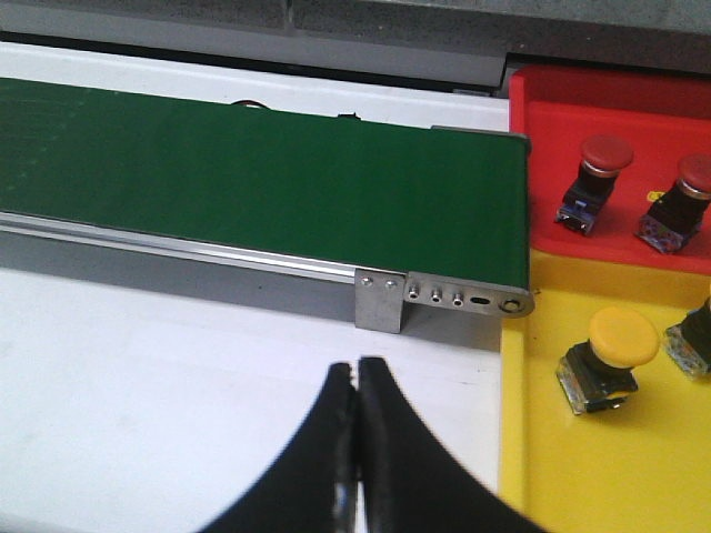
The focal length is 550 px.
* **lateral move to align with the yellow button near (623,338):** right 148mm
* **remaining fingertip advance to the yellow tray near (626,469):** 173mm
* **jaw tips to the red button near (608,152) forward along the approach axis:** 312mm
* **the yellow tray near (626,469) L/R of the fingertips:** right
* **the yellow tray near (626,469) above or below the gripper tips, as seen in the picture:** below
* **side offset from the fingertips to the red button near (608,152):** right 185mm
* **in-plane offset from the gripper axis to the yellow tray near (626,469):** right 163mm, then down 171mm
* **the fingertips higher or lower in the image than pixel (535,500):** higher
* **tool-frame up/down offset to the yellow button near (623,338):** down 82mm
